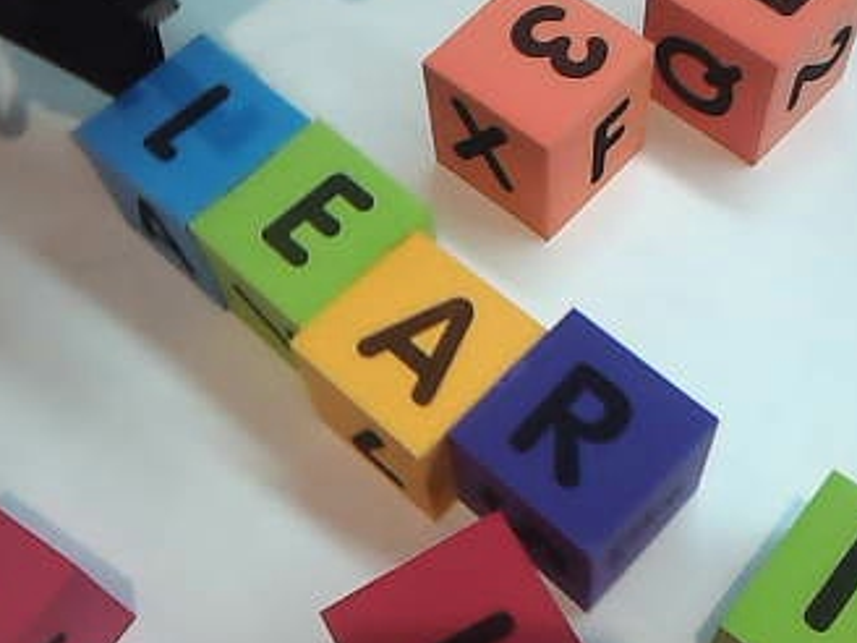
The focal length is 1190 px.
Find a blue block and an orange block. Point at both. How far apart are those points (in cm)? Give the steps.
Blue block: pixel (178, 139), depth ≈ 34.9 cm
Orange block: pixel (753, 14), depth ≈ 36.2 cm
Gap across the image ≈ 17.6 cm
Depth gap = 36.2 - 34.9 = 1.3 cm
Straight-line distance = √(gap across the image² + depth gap²) = √(17.6² + 1.3²) = 17.6 cm
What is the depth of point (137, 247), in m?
0.395
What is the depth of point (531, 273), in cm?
38.4
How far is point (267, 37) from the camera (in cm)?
43.2
